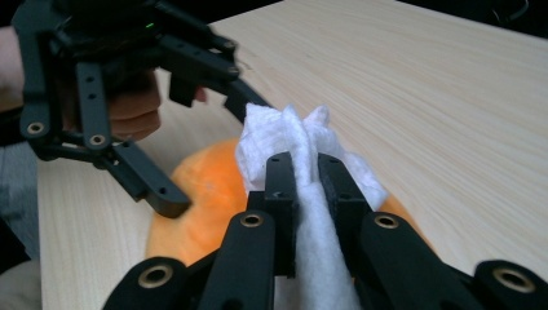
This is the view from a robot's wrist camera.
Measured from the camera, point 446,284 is 4.8 cm away.
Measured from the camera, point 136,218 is 22.4 cm away.
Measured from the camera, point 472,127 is 26.5 cm away.
